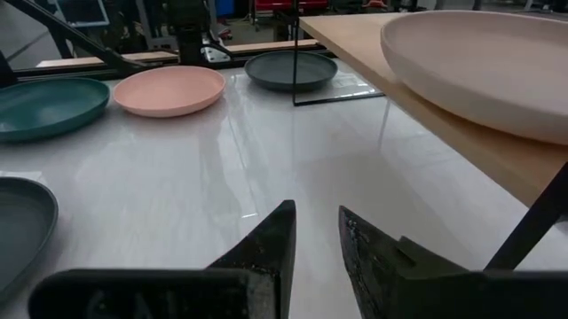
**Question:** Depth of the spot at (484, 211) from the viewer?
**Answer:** 32.7 cm.

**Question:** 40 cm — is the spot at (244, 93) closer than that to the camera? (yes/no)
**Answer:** No.

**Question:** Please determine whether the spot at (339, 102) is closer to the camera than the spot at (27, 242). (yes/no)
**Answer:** No.

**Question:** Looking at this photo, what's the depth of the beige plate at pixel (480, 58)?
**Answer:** 25.8 cm.

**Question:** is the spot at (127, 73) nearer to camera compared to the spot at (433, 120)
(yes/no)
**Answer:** No.

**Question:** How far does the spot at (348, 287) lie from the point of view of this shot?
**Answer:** 25.2 cm.

